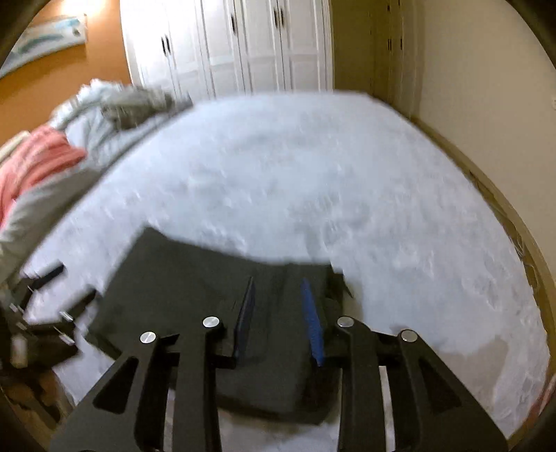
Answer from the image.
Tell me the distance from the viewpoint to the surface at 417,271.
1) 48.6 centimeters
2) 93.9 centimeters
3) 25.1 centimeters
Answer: 3)
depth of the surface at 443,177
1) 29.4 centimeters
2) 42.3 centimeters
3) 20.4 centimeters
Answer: 2)
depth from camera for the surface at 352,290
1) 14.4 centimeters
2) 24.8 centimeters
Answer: 2)
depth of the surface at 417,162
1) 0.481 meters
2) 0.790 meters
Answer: 1)
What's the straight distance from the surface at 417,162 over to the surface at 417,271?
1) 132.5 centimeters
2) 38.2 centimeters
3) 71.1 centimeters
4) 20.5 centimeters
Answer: 2)
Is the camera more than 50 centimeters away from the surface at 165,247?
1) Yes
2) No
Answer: 2)
